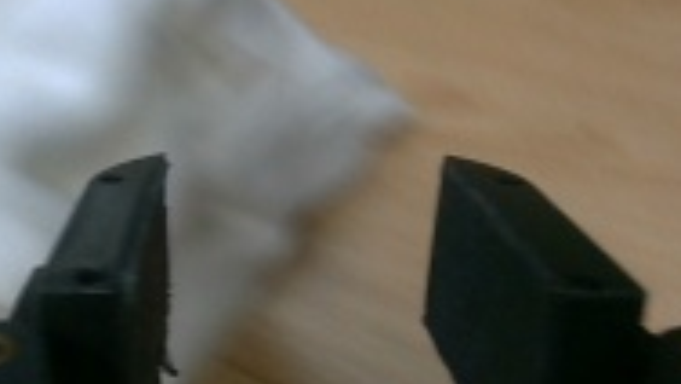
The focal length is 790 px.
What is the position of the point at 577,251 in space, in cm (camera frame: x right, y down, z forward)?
(2.3, 0.6, 8.3)

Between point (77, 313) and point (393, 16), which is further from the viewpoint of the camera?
point (393, 16)

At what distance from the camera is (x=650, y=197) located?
20.5cm

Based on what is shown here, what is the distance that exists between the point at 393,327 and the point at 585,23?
114 mm

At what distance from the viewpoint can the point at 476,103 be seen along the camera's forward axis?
0.737ft

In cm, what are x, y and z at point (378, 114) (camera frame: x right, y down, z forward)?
(1.0, -2.1, 22.0)

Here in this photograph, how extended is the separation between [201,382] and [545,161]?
0.104 meters

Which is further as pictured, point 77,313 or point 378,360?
point 378,360

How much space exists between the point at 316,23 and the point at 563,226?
6.74 inches

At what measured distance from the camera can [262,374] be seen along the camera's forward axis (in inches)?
7.05

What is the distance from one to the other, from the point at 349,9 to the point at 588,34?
0.070 m

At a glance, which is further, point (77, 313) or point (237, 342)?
point (237, 342)

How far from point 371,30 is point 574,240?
168 millimetres

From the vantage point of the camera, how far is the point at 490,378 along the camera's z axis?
88 millimetres

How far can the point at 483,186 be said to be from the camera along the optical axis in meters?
0.097

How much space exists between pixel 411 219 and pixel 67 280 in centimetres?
13.8

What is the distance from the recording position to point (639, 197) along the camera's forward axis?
0.205 meters

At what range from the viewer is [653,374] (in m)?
0.073

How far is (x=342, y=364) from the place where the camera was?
18.1cm

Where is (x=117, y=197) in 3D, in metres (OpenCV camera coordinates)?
(-0.026, 0.001, 0.088)

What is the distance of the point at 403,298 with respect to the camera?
19.0 centimetres
